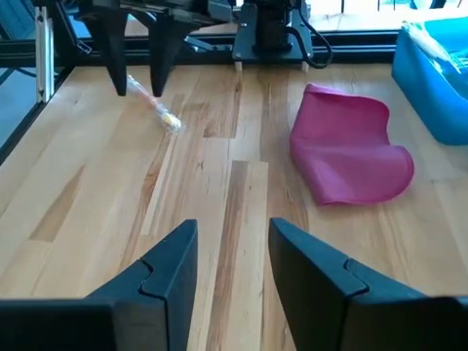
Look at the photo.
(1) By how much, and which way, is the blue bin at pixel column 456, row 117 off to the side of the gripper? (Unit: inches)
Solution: right: 10.3 inches
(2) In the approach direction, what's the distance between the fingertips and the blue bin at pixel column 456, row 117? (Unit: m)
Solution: 0.251 meters
